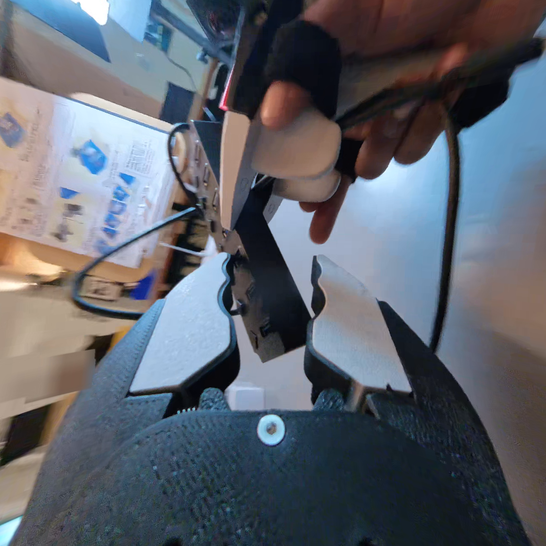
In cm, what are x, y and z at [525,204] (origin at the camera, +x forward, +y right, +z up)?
(13.3, 14.7, 4.0)

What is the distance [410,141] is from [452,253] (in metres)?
0.083

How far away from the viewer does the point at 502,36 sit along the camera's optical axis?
9.5 cm

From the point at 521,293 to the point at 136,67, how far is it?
5506 mm

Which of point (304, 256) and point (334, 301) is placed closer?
point (334, 301)

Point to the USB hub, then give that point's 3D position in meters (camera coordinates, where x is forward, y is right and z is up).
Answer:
(266, 295), at (0.120, -0.004, -0.012)

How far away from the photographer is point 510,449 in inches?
4.62

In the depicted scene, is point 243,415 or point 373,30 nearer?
point 243,415

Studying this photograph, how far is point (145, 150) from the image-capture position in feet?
1.526

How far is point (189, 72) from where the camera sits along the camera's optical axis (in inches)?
162.30

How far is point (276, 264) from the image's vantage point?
0.421 feet

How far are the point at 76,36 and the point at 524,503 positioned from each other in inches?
32.82

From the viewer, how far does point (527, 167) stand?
136 mm

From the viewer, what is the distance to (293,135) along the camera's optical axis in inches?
4.36

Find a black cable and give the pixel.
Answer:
(138, 238)

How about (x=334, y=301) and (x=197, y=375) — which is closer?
(x=197, y=375)

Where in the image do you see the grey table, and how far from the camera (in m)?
(428, 266), 0.169 m

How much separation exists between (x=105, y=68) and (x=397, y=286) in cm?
540.2

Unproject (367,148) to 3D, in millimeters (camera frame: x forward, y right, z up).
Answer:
(135, 56, 73)

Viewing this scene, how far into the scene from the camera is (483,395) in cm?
13.0
